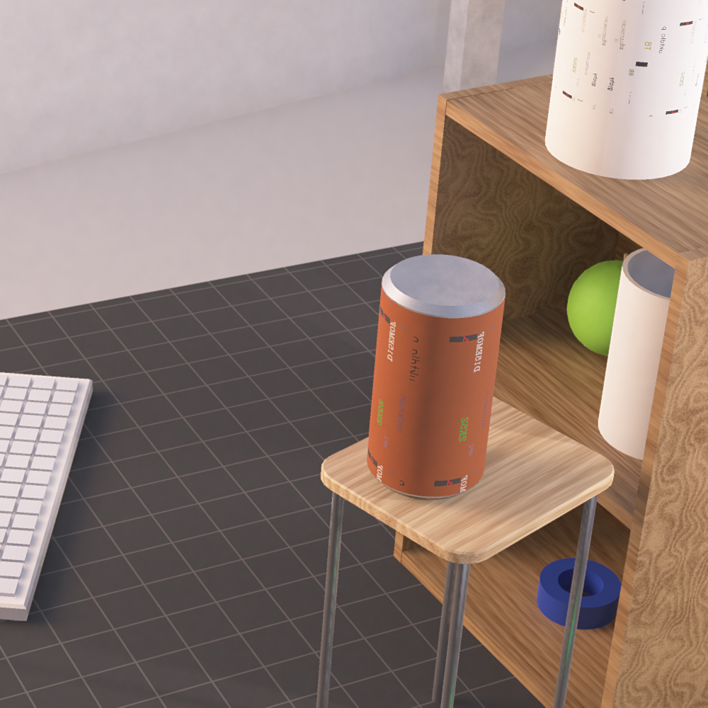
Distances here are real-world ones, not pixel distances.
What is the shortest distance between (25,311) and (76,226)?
1.181ft

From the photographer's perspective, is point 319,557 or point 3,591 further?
point 319,557

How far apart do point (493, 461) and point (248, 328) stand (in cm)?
61.2

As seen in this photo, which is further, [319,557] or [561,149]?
[319,557]

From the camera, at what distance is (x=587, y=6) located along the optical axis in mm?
1119

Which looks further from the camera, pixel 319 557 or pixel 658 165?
pixel 319 557

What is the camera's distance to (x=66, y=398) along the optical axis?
1552 mm

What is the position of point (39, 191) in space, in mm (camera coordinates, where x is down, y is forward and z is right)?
(-334, 4052, -648)

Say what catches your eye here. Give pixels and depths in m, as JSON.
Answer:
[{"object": "can", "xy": [434, 375], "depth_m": 1.038}]

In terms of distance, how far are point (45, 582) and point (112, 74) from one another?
9.591ft

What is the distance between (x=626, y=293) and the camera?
118.7cm

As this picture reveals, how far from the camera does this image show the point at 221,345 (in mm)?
1674

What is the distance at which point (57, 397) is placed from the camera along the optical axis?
1.552m

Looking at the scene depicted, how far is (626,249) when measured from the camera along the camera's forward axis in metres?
1.377

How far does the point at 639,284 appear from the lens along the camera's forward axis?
48.42 inches

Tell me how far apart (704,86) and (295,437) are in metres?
3.371

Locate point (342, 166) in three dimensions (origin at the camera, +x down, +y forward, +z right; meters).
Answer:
(-0.405, 4.258, -0.025)

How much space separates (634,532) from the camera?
1.167 m
